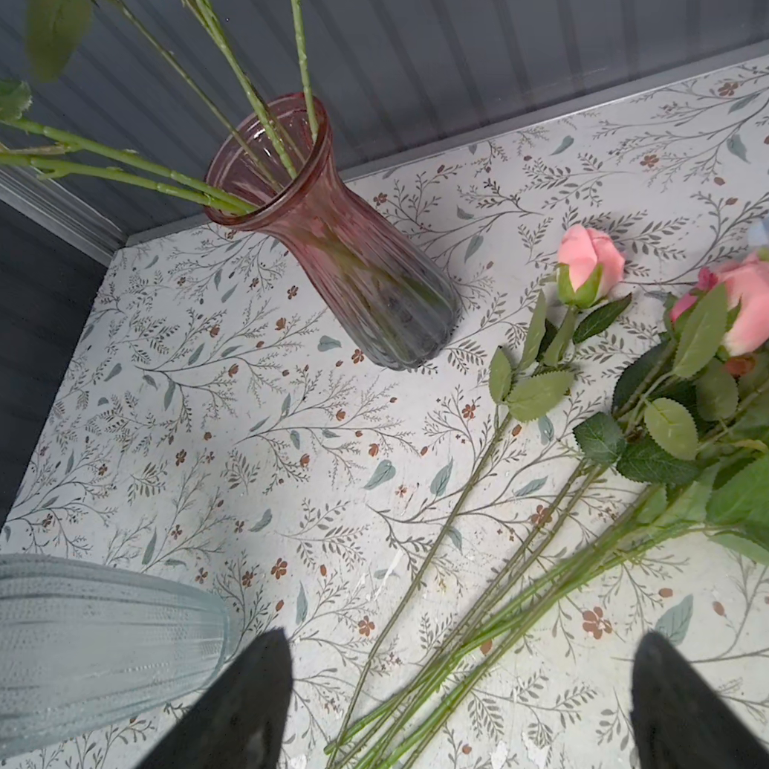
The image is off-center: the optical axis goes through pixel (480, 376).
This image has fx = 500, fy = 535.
Query: Taking the point where the gripper's fingers meet when closed as the origin, give the x, y, z location of the darker vase in inches along the camera axes, x right, y down, z forward.
Result: (-2.2, -4.3, 11.8)
